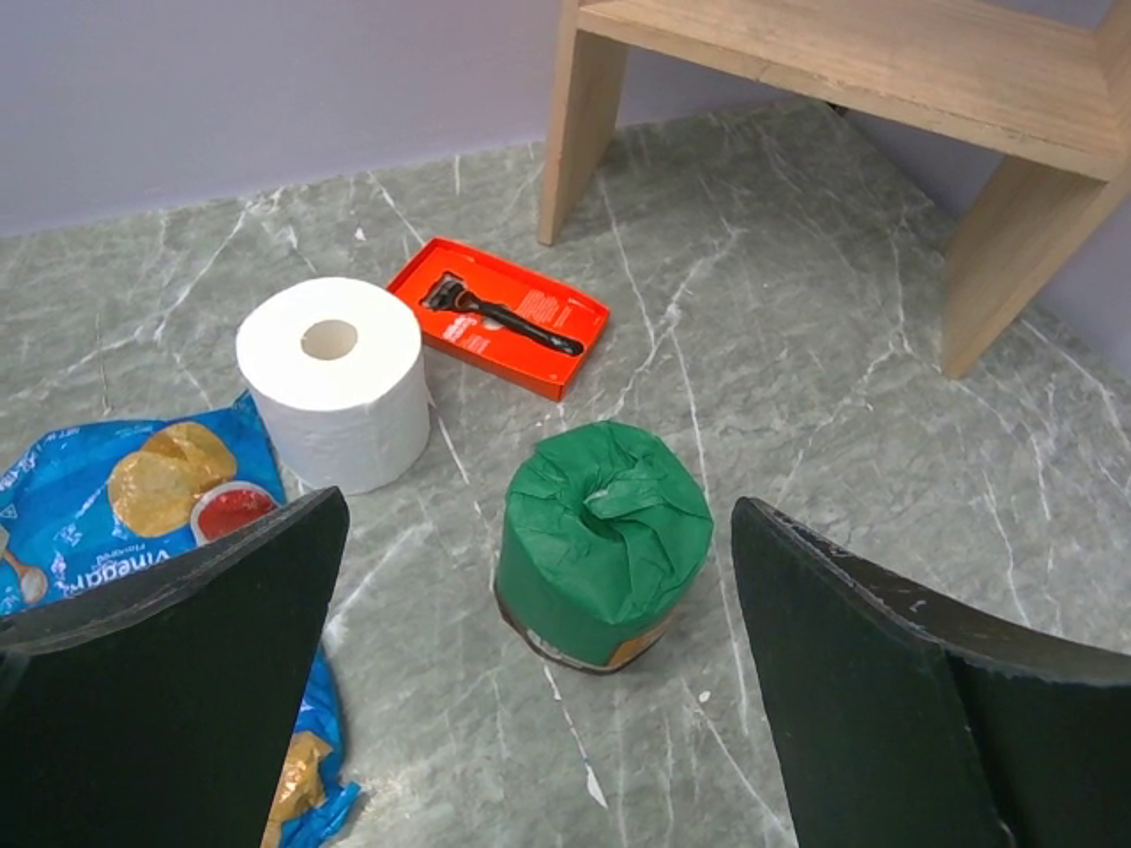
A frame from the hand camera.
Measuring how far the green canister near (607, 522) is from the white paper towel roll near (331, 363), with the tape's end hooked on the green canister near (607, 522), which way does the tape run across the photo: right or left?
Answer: Left.
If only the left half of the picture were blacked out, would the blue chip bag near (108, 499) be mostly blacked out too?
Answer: Yes.
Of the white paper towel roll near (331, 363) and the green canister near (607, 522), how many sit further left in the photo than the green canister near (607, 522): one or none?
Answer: One.
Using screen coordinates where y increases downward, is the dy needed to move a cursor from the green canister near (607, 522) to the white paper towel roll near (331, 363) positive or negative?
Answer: Negative.
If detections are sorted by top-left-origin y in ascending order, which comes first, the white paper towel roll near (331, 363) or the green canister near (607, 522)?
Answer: The white paper towel roll.
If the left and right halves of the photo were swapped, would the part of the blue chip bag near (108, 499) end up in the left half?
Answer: No.
